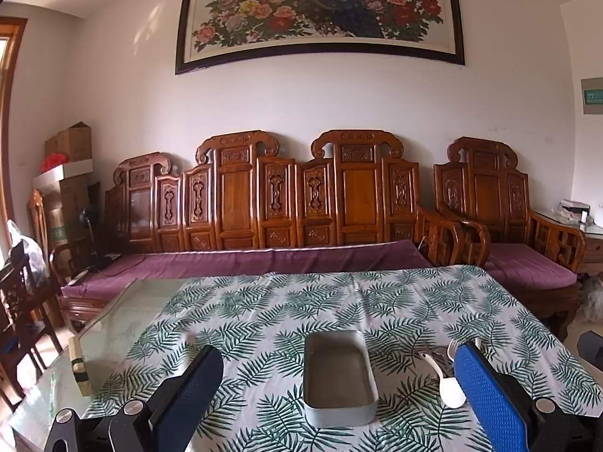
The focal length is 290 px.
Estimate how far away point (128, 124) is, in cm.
138.2
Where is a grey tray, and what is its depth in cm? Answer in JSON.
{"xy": [340, 393], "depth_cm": 49.2}
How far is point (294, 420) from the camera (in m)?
0.433
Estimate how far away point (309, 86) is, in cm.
140.3
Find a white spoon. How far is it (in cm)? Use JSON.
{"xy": [451, 393], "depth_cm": 43.6}
